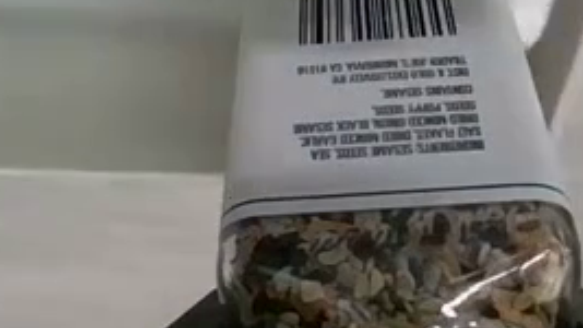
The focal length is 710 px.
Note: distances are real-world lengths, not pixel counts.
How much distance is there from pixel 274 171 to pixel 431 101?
23 millimetres

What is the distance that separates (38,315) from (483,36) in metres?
0.222

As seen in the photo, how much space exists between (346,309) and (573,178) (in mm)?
184

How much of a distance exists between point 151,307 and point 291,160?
7.68 inches

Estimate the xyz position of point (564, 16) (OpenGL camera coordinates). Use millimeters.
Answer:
(78, 42, -198)

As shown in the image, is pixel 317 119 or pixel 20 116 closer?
pixel 317 119

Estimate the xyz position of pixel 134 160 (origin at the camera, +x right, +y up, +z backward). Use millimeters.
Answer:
(-49, 1, -227)

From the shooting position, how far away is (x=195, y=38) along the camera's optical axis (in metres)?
0.201

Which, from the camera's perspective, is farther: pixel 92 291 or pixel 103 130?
pixel 92 291

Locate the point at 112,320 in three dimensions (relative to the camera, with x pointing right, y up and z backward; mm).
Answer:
(-68, -60, -271)

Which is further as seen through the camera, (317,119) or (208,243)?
(208,243)

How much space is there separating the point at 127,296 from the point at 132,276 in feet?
0.035

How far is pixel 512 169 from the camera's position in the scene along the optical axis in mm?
83

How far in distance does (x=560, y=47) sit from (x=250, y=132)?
0.143m

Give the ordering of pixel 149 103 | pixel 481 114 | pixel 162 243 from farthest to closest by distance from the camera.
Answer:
pixel 162 243, pixel 149 103, pixel 481 114

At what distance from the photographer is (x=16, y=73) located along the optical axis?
207mm

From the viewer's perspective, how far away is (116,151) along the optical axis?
0.224 metres

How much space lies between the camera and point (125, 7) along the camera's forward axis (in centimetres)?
19.6

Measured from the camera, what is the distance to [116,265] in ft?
0.832

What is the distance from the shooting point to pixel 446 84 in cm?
9.4

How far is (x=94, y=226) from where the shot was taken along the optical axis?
24.3cm

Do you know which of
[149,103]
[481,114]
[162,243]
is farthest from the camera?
[162,243]

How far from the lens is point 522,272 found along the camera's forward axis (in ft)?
0.251
